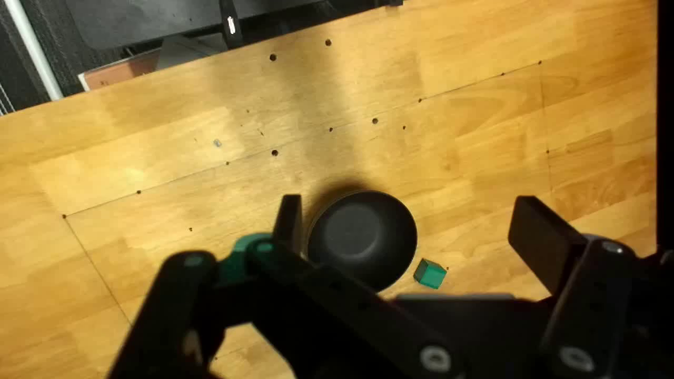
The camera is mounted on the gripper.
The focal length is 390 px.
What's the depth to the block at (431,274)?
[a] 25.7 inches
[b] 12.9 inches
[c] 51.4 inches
[a]
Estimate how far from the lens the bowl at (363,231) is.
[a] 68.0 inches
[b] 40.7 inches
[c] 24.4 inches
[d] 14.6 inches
[c]
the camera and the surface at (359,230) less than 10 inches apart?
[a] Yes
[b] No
[b]
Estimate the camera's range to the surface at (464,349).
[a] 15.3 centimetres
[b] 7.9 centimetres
[b]
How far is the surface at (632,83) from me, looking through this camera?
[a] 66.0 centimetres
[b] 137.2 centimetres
[a]
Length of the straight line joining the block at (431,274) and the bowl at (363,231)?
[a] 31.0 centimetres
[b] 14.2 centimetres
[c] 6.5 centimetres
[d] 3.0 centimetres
[b]
